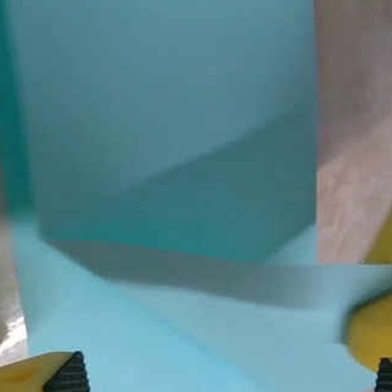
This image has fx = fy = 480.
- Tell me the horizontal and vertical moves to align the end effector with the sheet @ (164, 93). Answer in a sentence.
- The move is 0.7 inches left and 1.8 inches up.
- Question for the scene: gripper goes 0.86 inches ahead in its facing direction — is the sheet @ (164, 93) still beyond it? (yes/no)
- yes
